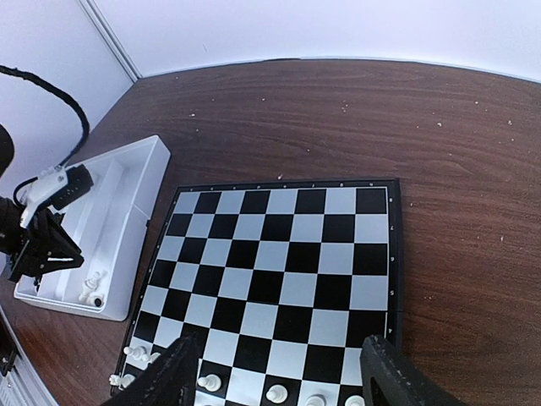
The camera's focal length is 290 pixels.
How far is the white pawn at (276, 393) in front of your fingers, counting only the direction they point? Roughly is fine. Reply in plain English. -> Roughly 6 centimetres ahead of the tips.
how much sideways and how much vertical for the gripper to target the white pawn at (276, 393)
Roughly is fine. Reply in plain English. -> Shift 0 centimetres left and 14 centimetres down.
